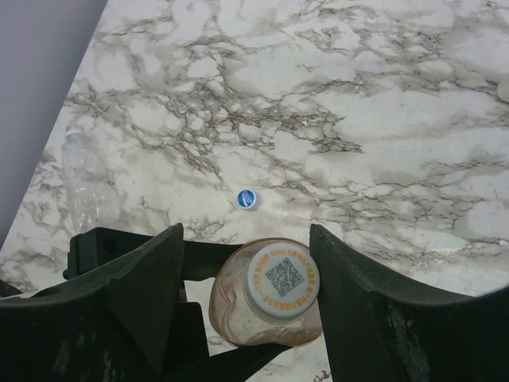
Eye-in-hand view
**If a depth cutoff kept only the closer of the blue cap @ column 247, row 198 and the pale cap @ column 283, row 280, would the blue cap @ column 247, row 198 be cut out?
[A] no [B] yes**
B

**Would the pale cap @ column 283, row 280 lead if the pale cap @ column 283, row 280 and the blue cap @ column 247, row 198 got reeled in toward the camera together?
[A] yes [B] no**
A

